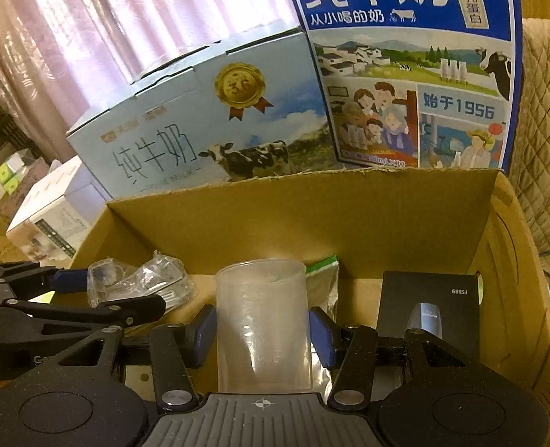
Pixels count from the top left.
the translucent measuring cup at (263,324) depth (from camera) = 5 in
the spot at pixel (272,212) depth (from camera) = 9 in
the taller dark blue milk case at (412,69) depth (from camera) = 9 in
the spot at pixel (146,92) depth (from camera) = 9 in
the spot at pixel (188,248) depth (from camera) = 11 in
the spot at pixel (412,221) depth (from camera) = 8 in
